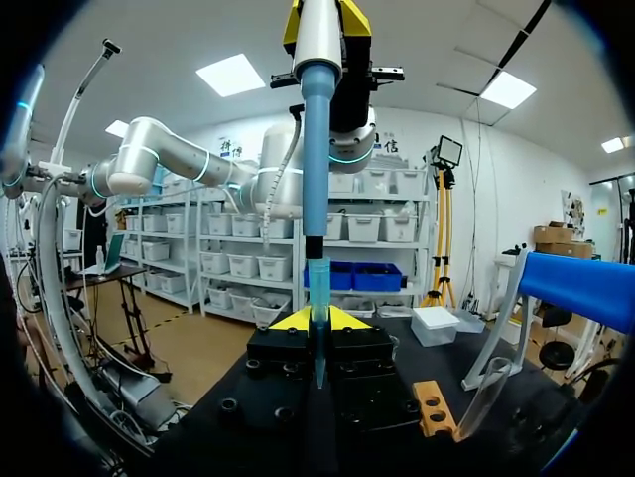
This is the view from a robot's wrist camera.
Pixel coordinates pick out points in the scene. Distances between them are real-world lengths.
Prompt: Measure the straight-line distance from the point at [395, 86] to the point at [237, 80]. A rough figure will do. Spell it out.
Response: One hundred seventy-two centimetres

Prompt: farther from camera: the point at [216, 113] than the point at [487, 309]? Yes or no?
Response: Yes

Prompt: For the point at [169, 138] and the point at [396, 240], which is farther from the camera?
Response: The point at [396, 240]

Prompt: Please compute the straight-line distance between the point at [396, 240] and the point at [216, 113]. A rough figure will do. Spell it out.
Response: Two hundred eighty-four centimetres

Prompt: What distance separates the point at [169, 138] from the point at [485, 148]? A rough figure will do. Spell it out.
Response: Three hundred twenty-six centimetres

